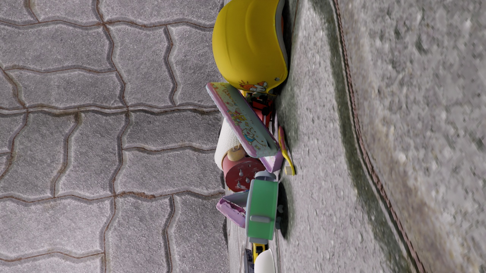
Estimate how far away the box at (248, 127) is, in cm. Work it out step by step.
Opposite edges: (218, 82), (277, 170)
Real span across the view ~ 22.4 cm
Span in the image = sqrt((277 - 218)**2 + (170 - 82)**2) = 106 px
Focal length ~ 350 px
Distance from the camera = focal length * real span / span in the image = 350 * 22.4 / 106 = 74.0 cm
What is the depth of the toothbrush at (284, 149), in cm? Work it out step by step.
Opposite edges: (280, 125), (291, 175)
Real span across the view ~ 9.7 cm
Span in the image = sqrt((291 - 280)**2 + (175 - 125)**2) = 51 px
Distance from the camera = focal length * real span / span in the image = 350 * 9.7 / 51 = 66.6 cm
